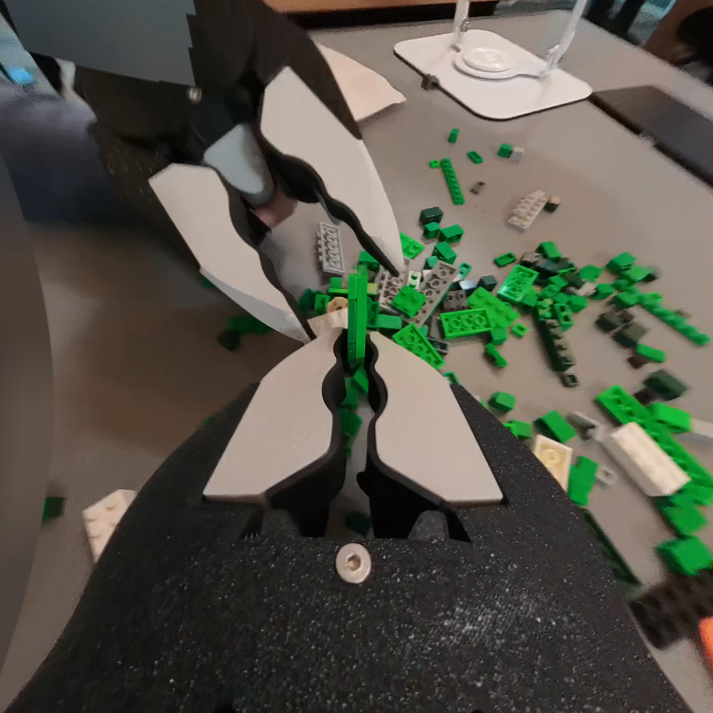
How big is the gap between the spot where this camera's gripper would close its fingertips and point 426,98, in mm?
365

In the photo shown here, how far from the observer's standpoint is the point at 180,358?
0.18 m

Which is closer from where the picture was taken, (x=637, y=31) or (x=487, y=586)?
(x=487, y=586)

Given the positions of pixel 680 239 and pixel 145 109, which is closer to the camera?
pixel 145 109

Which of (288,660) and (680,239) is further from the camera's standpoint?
(680,239)

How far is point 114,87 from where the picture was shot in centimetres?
11.7

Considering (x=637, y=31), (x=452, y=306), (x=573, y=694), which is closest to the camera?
(x=573, y=694)

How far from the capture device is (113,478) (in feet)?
0.50

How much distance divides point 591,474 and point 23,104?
1.308 feet

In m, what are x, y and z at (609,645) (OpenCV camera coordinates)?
(0.038, 0.043, 0.044)

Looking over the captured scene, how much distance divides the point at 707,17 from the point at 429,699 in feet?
8.26

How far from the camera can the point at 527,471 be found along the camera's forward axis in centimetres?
6.9

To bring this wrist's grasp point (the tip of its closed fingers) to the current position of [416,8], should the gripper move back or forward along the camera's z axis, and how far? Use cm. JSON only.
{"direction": "forward", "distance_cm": 32.3}

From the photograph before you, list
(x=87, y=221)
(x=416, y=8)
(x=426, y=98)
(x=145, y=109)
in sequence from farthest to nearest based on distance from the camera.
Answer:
(x=416, y=8)
(x=426, y=98)
(x=87, y=221)
(x=145, y=109)

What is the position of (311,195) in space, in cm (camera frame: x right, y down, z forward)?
(-2.3, -8.4, 15.5)

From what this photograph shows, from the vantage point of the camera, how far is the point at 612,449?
15.9 centimetres

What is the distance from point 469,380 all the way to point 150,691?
0.17 meters

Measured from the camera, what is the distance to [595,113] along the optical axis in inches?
13.38

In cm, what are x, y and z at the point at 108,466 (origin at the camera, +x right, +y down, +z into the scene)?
(-12.8, 5.7, 15.4)

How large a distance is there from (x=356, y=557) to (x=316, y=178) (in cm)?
13.2

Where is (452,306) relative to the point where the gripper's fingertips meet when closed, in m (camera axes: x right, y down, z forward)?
(0.063, -0.023, 0.056)

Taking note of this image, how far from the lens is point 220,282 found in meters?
0.13

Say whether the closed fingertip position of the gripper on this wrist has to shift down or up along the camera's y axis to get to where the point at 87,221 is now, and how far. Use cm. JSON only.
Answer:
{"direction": "up", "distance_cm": 9.7}

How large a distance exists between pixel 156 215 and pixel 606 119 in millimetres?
468

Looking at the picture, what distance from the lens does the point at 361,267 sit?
0.395 ft

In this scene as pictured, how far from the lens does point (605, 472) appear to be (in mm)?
155

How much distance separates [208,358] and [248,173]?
0.11 meters
